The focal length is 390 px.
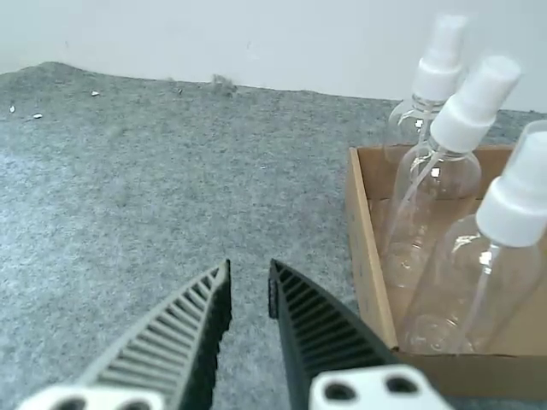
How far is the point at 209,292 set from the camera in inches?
4.33

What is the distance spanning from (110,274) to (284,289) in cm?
16.4

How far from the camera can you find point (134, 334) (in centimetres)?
9.3

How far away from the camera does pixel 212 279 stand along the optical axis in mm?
115

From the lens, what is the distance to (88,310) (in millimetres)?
229

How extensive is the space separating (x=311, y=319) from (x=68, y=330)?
177 mm

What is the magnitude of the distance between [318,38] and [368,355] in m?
0.39

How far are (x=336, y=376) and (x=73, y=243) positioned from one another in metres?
0.23

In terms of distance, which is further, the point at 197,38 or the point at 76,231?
the point at 197,38

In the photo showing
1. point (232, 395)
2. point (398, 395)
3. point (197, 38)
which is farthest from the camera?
point (197, 38)

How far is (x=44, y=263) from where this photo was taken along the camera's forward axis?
0.808ft

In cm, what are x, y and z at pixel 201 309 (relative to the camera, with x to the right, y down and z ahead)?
(-1.8, 2.9, 10.5)

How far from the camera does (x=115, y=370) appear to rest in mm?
83

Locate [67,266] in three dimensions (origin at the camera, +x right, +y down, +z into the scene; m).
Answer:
(-0.126, 0.040, 0.246)

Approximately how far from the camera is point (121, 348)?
89 mm

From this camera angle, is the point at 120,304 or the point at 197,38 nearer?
the point at 120,304

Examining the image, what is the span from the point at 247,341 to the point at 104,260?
10.7cm

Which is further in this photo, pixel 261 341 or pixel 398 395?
pixel 261 341

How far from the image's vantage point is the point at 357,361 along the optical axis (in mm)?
87

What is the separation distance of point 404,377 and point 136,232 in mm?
223

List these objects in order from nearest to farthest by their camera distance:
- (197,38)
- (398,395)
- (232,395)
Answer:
1. (398,395)
2. (232,395)
3. (197,38)

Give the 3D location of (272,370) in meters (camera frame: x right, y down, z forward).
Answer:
(0.003, 0.090, 0.210)

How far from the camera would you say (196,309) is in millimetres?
103
